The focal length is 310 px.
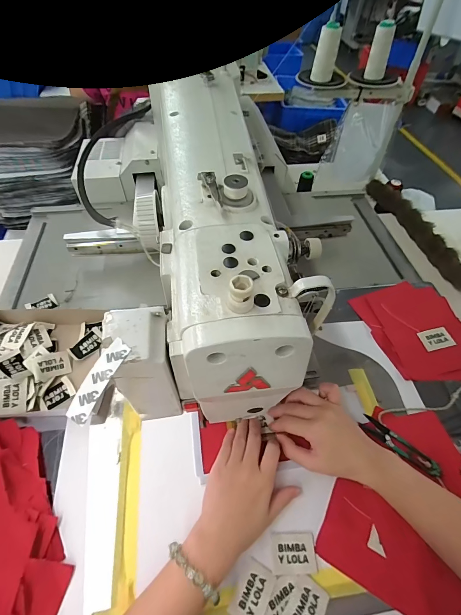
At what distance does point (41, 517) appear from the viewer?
348 mm

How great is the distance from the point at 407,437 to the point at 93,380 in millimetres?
417

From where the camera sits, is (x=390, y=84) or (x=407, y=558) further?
(x=390, y=84)

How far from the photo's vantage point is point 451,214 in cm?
86.3

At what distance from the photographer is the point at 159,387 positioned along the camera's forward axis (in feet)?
0.817

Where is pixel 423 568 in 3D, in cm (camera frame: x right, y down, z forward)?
(20.9, 28.2, 33.2)

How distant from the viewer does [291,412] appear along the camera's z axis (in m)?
0.390

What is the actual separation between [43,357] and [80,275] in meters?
0.218

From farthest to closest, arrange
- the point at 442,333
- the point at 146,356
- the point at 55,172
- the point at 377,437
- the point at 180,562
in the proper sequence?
the point at 55,172, the point at 442,333, the point at 377,437, the point at 180,562, the point at 146,356

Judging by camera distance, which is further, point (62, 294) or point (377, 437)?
point (62, 294)

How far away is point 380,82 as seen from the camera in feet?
2.432

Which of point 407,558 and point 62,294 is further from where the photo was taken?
point 62,294

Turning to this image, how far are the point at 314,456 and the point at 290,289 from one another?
0.231 m

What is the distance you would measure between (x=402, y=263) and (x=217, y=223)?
511mm

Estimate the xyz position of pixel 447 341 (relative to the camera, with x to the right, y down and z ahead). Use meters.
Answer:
(0.351, 0.054, 0.495)

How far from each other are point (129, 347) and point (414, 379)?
445mm

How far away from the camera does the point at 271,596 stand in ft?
1.042

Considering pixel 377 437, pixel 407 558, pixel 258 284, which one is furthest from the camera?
pixel 377 437

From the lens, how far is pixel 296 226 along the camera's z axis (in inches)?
23.63

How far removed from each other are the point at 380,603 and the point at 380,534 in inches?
2.35

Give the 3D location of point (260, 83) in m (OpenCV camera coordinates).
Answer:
(0.157, -1.165, 1.600)

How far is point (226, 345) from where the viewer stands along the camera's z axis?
21.3 cm

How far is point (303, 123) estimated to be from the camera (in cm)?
158.7
